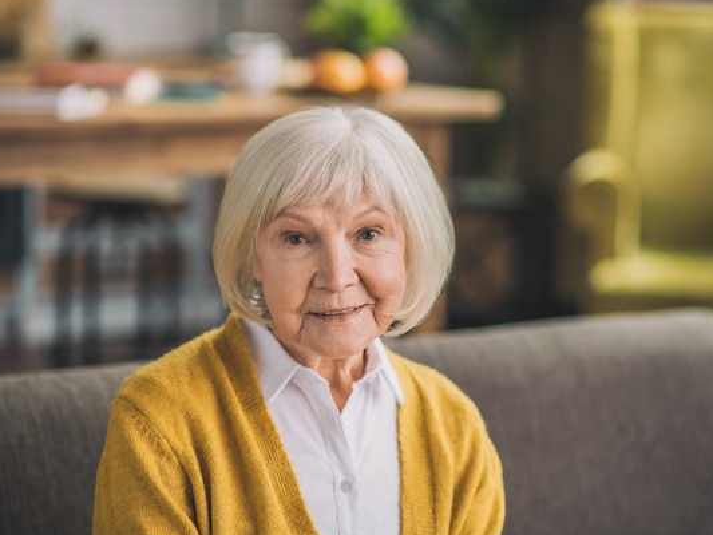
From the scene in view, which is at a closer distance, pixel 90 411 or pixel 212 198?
pixel 90 411

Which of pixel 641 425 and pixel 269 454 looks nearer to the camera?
pixel 269 454

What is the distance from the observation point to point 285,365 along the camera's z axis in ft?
3.36

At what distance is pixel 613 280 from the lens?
10.6 ft

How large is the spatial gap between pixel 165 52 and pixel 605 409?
3.70 meters

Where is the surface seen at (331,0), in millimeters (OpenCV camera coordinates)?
(-69, -725, 3186)

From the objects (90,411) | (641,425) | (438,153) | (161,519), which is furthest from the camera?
(438,153)

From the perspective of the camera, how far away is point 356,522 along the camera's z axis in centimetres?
101

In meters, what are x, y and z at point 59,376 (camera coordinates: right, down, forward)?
(-0.34, 0.13, 1.35)

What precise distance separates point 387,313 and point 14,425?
486mm

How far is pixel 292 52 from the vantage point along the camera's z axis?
513cm

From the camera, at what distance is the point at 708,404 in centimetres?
161

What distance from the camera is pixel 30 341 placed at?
4.15 metres

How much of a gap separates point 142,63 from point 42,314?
3.40 ft

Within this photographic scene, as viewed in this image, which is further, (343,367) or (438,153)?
(438,153)

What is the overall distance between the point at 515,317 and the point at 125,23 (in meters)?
1.97

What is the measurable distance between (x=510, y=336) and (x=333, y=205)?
0.68 meters

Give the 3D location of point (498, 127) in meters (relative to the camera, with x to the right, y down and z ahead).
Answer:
(0.57, -0.56, 4.69)

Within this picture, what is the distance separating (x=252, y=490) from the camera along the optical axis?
0.98m

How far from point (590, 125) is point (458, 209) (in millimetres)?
987

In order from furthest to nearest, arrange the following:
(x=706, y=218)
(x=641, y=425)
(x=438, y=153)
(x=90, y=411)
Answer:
(x=706, y=218) → (x=438, y=153) → (x=641, y=425) → (x=90, y=411)

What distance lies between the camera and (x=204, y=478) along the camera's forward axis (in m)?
0.98

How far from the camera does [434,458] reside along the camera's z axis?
1.06 m
